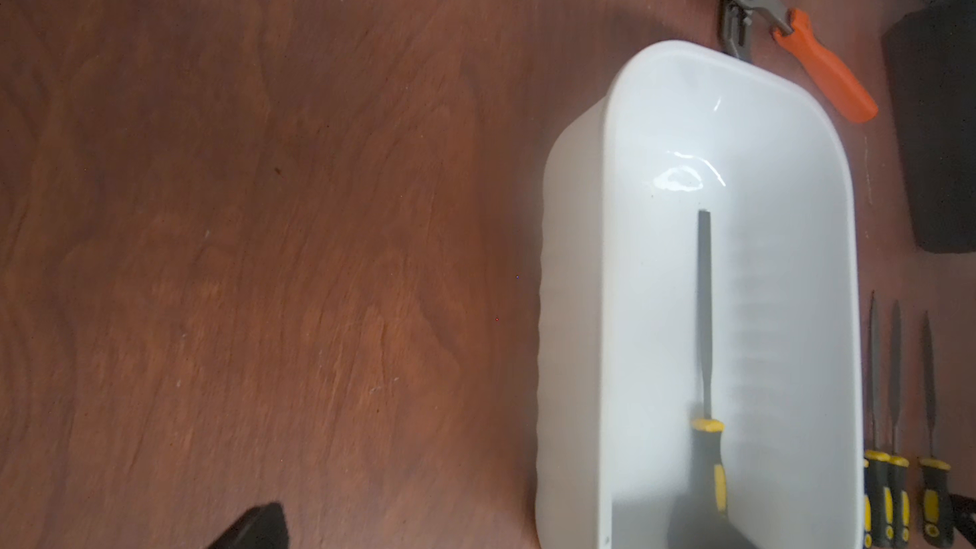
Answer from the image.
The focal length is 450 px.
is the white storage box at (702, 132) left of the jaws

nope

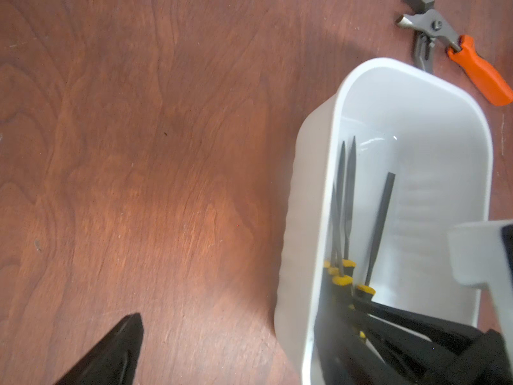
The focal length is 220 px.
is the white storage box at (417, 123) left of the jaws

nope

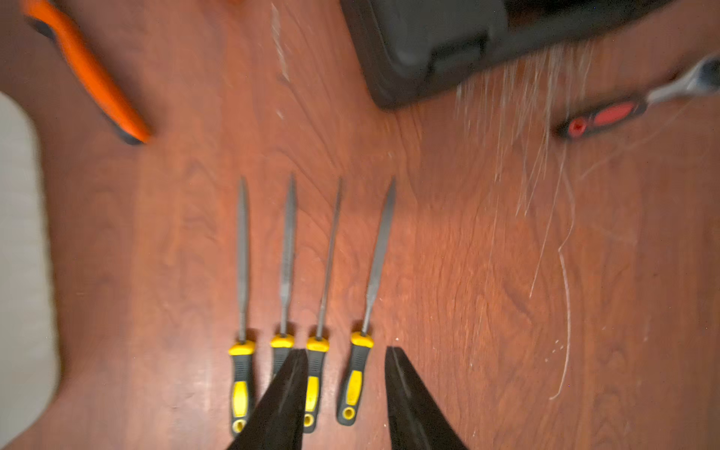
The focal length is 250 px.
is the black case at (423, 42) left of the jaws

nope

